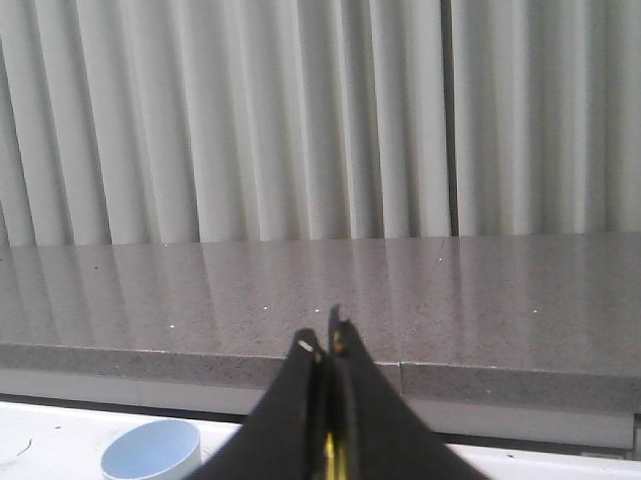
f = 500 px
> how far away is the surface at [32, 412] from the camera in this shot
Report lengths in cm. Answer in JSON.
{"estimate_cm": 71.9}
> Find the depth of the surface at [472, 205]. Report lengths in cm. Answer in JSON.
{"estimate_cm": 111.7}
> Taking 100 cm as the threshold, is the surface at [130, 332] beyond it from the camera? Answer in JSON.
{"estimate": false}
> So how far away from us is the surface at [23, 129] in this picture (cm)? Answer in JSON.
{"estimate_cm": 136.9}
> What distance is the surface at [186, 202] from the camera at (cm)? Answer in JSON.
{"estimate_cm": 136.4}
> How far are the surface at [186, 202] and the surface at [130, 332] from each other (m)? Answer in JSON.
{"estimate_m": 0.692}
